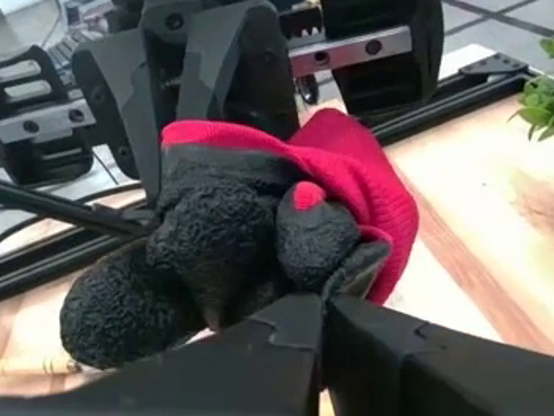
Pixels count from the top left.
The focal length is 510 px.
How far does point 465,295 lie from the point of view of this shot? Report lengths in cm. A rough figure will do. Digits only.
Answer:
41
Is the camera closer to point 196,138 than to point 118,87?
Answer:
Yes.
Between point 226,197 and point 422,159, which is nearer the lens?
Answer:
point 226,197
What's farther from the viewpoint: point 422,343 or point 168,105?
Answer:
point 168,105
